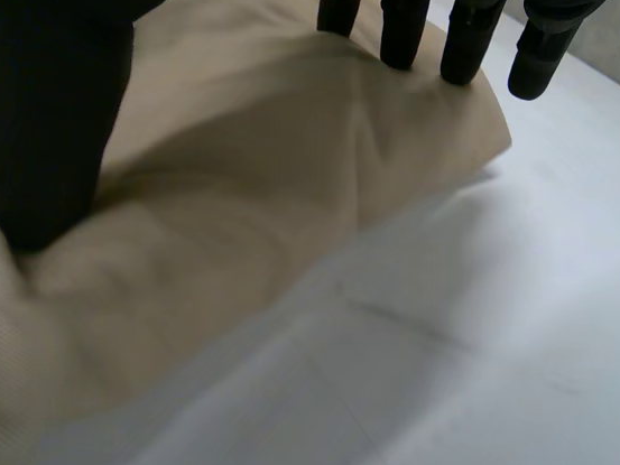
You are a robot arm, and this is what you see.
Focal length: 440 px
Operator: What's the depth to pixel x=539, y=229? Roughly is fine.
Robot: 20 cm
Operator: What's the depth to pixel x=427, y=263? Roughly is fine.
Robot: 16 cm
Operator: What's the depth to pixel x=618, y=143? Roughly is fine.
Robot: 32 cm
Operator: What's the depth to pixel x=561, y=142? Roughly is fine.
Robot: 29 cm
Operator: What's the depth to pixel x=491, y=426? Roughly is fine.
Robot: 12 cm
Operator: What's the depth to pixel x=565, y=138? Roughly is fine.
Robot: 29 cm
